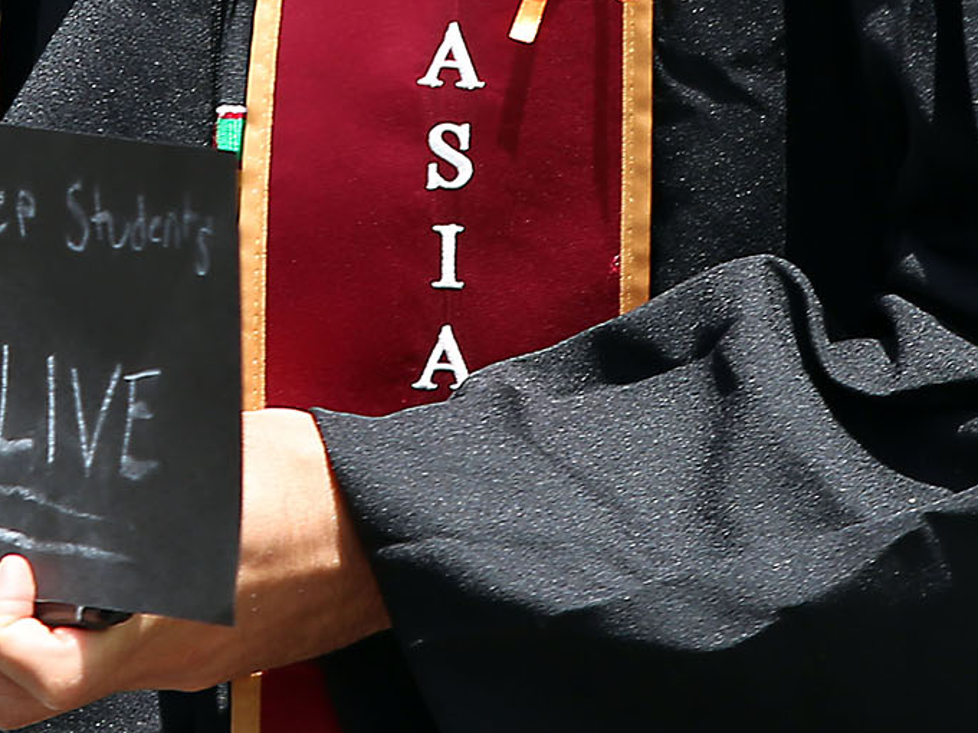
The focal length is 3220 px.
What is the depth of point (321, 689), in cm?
109.3
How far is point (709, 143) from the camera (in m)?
1.10
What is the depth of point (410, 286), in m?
1.11
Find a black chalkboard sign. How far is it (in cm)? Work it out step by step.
Position in the image: (65, 368)
Edge pixels: (35, 131), (95, 618)
Size in pixels = √((95 − 35)² + (618 − 131)²) = 491 px
Actual size ≈ 14.7 cm
Distance = focal length × actual size / size in pixels = 3220 × 14.7 / 491 = 96.4 cm
